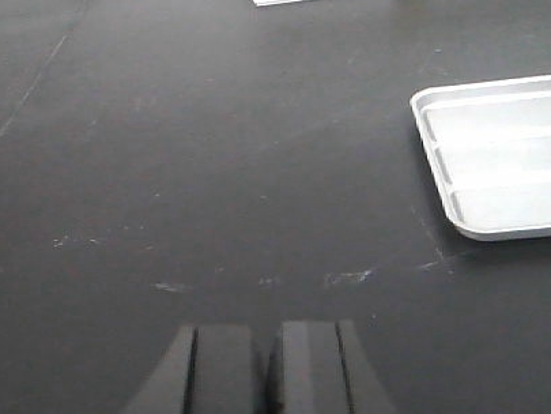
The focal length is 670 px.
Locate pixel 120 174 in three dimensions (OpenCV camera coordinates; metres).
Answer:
(-0.098, -0.020, 0.423)

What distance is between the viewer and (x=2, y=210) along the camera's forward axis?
40.9 centimetres

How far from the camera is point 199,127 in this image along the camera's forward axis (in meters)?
0.459

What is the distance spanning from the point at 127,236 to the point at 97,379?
0.321 ft

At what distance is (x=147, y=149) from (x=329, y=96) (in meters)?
0.132

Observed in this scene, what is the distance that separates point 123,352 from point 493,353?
0.160 m

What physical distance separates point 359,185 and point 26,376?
7.83 inches

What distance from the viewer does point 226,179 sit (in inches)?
15.94

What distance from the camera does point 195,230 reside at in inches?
14.49

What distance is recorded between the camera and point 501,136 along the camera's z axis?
1.305 ft

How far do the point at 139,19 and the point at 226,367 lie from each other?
1.943ft

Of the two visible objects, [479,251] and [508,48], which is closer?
[479,251]

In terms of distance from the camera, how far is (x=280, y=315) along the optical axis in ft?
1.020

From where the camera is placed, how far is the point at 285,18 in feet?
1.949

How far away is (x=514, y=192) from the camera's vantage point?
35.6 centimetres

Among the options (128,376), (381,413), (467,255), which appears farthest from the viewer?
(467,255)

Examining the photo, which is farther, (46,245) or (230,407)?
(46,245)

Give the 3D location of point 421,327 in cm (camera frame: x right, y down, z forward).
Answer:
(6.3, 5.2, 29.3)

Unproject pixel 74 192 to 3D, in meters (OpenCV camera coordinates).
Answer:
(-0.124, -0.009, 0.414)

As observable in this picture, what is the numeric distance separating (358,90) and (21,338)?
27.4cm

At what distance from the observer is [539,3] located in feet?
1.784

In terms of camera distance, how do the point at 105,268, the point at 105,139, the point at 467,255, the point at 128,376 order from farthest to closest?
the point at 105,139
the point at 105,268
the point at 467,255
the point at 128,376

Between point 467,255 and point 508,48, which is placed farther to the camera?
point 508,48
